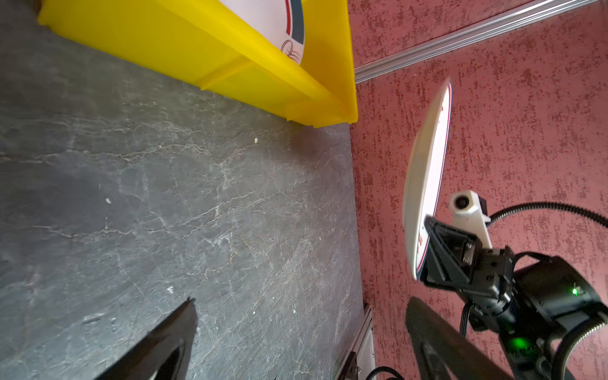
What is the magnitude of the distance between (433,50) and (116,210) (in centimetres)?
79.3

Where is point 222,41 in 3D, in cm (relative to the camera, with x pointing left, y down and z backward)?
(4.9, -8.5, -13.2)

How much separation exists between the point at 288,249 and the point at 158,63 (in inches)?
10.18

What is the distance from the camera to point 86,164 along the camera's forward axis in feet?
0.455

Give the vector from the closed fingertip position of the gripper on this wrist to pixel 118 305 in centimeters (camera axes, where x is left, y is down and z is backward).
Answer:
(12.7, 2.5, -5.2)

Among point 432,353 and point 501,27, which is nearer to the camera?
point 432,353

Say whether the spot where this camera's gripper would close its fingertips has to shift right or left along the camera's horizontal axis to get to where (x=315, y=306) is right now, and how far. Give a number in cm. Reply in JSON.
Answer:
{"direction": "right", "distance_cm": 2.4}

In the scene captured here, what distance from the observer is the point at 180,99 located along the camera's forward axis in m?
0.198

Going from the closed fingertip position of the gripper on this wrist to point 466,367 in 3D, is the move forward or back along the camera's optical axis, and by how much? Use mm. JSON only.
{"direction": "back", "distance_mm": 33}

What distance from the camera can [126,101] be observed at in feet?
0.527

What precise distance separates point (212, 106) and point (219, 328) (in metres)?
0.214

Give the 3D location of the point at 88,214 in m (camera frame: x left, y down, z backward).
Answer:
(0.138, 0.016, -0.138)

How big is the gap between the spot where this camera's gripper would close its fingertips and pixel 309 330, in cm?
32.4

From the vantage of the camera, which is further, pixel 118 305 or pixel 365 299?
pixel 365 299

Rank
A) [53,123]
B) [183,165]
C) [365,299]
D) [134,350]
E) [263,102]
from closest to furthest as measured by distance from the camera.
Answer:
[134,350] → [53,123] → [183,165] → [263,102] → [365,299]

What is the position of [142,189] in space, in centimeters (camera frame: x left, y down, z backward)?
(12.4, 0.1, -16.5)

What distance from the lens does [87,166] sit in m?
0.139

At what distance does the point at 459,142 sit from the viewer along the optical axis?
23.72 inches

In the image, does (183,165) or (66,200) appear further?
(183,165)

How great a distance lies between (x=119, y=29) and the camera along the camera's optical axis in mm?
127

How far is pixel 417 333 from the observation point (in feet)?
0.284

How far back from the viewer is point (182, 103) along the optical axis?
7.85 inches

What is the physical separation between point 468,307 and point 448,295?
1.352ft

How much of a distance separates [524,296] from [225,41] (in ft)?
1.390

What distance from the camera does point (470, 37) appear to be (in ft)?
1.886

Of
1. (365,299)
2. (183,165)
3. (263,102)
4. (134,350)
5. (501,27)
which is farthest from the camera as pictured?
(365,299)

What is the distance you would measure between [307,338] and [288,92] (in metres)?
0.358
